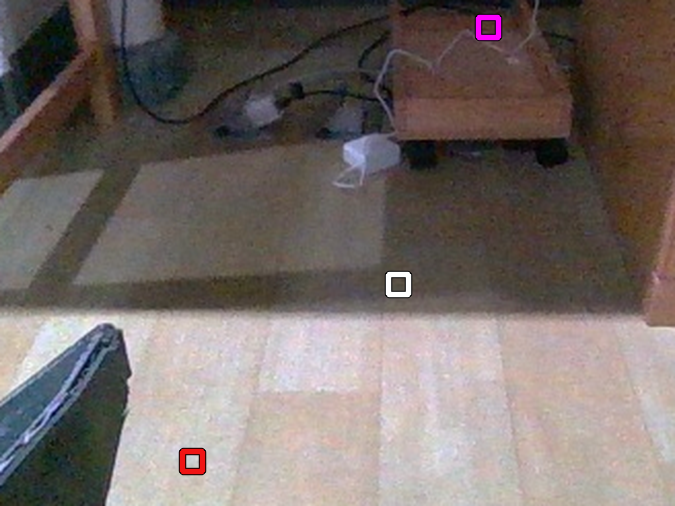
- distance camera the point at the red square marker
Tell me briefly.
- Approximately 79.0 centimeters.
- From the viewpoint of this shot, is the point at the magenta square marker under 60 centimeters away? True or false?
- False.
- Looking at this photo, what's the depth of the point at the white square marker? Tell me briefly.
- 98.7 centimeters or so.
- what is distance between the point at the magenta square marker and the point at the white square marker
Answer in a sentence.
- It comes to 63.3 centimeters.
